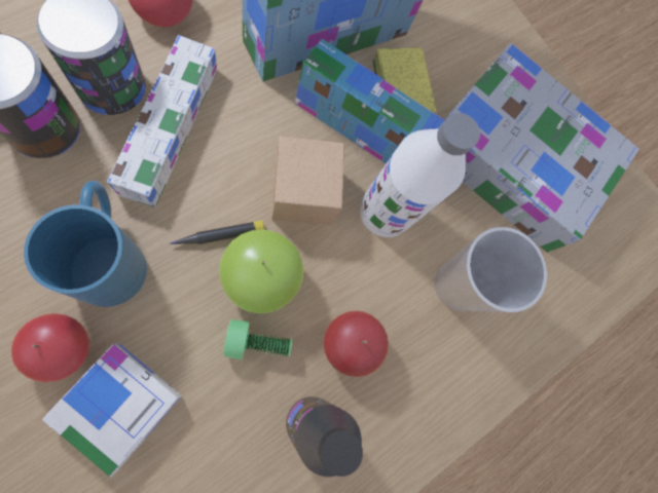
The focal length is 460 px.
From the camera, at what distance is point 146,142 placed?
1.571ft

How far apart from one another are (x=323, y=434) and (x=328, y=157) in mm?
272

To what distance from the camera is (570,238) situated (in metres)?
0.524

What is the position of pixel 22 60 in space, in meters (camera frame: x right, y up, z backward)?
(-0.268, 0.163, -0.404)

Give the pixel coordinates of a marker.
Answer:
(220, 233)

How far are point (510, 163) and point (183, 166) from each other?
368 millimetres

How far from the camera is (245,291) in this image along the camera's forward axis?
1.418 feet

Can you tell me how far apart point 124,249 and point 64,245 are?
8.7cm

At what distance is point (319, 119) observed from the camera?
0.561 meters

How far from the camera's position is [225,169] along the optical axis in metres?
0.528

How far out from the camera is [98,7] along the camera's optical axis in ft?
1.405

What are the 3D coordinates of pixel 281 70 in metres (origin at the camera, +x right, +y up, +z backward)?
(-0.057, 0.211, -0.555)

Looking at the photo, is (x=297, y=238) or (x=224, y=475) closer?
(x=224, y=475)

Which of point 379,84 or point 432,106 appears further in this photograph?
point 432,106

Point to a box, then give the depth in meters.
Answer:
(359, 103), 0.489 meters

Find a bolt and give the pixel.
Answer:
(247, 340)

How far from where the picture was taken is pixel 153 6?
1.661ft

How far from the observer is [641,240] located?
1.972 feet

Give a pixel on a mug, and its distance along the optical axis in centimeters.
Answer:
(85,253), 47.7 centimeters

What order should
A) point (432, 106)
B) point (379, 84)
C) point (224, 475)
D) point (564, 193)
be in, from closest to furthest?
1. point (224, 475)
2. point (379, 84)
3. point (564, 193)
4. point (432, 106)

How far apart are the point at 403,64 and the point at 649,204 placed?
1.238ft
